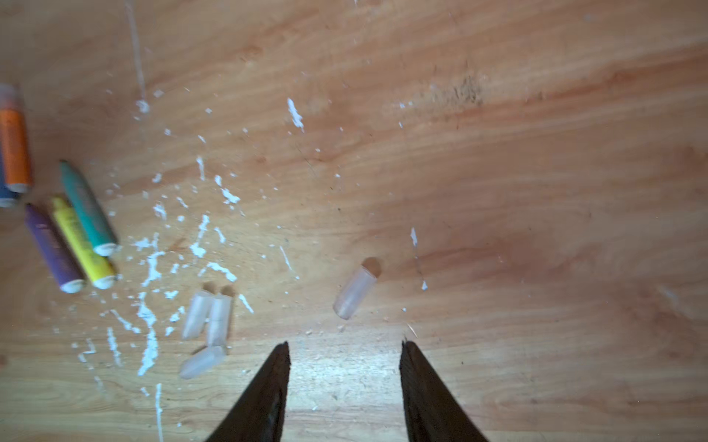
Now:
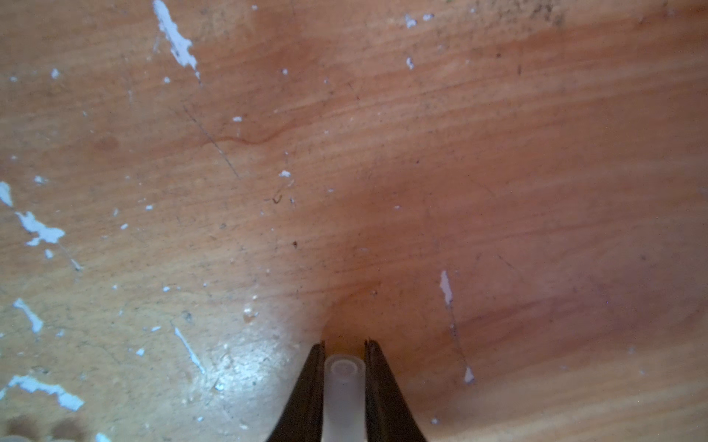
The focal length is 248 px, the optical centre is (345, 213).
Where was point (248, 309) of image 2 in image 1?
[314, 241]
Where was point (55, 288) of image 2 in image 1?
[232, 223]
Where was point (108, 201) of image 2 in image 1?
[259, 185]
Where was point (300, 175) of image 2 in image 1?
[344, 176]
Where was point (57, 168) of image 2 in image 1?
[240, 170]
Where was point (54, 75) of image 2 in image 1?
[244, 131]
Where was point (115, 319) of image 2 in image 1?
[254, 239]
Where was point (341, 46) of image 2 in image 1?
[368, 117]
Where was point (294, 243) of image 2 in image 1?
[339, 209]
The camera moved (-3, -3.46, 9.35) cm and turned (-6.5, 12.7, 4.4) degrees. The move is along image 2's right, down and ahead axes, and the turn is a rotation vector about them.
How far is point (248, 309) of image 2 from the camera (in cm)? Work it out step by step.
Same point in image 1: (314, 241)
Lens distortion: small
Corrected for the turn = (314, 241) rotated by (6.5, -12.7, -4.4) degrees = (257, 218)
Parallax in y = 218 - 309 = -91 px
Pixels from centre = 218 - 213 = 5 px
Depth = (focal length * move down - pixels from centre * move ahead) / parallax = (248 * (-3.46) - 5 * 9.35) / (-91) = (-858.08 - 46.75) / (-91) = -904.83 / (-91) = 9.9 cm
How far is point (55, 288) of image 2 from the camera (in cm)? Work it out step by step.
Same point in image 1: (232, 223)
Lens distortion: small
Corrected for the turn = (232, 223) rotated by (6.5, -12.7, -4.4) degrees = (157, 206)
Parallax in x = 157 - 55 = 102 px
Pixels from centre = 157 - 345 = -188 px
Depth = (focal length * move right - pixels from centre * move ahead) / parallax = (248 * (-3) - (-188) * 9.35) / 102 = (-744 - (-1757.8)) / 102 = 1013.8 / 102 = 9.9 cm
